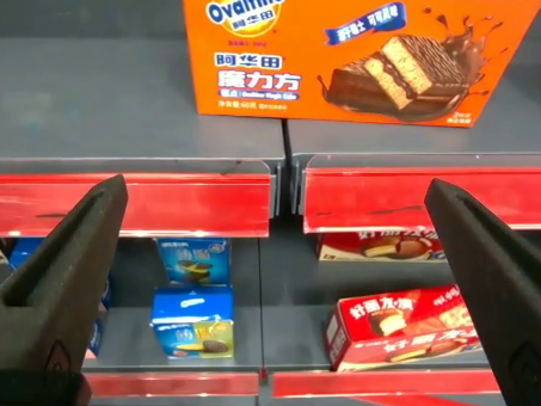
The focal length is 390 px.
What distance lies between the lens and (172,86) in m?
0.267

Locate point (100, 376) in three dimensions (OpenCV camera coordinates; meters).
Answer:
(-0.234, 0.241, 0.527)

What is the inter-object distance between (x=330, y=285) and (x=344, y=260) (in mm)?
49

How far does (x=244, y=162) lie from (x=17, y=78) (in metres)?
0.184

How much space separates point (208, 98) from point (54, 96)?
0.368 ft

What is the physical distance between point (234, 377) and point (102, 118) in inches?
16.36

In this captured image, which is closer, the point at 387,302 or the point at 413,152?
the point at 413,152

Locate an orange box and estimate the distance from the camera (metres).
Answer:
[350, 47], 0.208 metres

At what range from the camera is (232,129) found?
241 millimetres

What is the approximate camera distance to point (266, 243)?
2.096 ft

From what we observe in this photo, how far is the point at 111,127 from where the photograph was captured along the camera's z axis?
0.241m

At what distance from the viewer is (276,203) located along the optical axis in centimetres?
23.7

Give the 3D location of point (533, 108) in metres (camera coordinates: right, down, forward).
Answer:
(0.173, -0.063, 0.263)

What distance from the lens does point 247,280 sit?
1.978 feet

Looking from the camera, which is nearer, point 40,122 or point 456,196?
point 456,196

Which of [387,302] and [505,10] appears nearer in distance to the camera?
[505,10]

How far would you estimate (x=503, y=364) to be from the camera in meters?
0.090

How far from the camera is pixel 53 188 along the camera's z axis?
220mm
